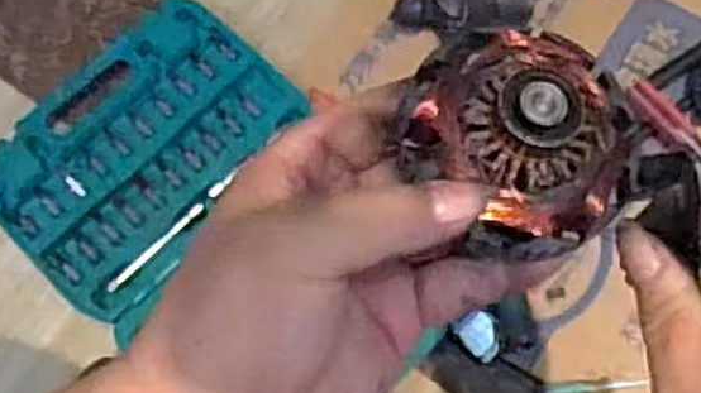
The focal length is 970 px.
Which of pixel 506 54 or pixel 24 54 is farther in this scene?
pixel 24 54

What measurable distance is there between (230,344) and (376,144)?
94mm

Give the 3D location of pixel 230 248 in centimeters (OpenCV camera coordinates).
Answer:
(-3.3, 1.5, 27.8)

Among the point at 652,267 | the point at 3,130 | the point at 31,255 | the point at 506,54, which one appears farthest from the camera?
the point at 3,130

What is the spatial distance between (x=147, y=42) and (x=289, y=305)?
2.194 feet

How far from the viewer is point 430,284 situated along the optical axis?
32.0 centimetres

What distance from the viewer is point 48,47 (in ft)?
3.117

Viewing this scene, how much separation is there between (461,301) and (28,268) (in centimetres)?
60.5

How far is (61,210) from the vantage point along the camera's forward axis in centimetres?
84.6

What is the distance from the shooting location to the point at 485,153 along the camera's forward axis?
0.981 feet

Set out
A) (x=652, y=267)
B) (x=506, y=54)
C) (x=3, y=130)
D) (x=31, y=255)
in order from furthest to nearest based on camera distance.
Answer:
1. (x=3, y=130)
2. (x=31, y=255)
3. (x=506, y=54)
4. (x=652, y=267)

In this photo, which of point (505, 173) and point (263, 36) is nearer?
point (505, 173)

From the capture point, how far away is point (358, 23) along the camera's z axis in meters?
0.897

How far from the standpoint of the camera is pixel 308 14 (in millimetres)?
917

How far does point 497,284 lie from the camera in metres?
0.314

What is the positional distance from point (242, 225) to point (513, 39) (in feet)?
0.366

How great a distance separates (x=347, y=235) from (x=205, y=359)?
0.167 feet

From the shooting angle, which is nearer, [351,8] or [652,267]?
[652,267]

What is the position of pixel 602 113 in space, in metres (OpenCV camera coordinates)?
(0.082, -0.027, 0.309)

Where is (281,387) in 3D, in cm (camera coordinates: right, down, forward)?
(-1.9, 5.4, 27.9)

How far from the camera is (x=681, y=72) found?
0.834 m

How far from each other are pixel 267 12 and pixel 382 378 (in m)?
0.661

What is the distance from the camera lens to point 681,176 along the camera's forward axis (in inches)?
31.12
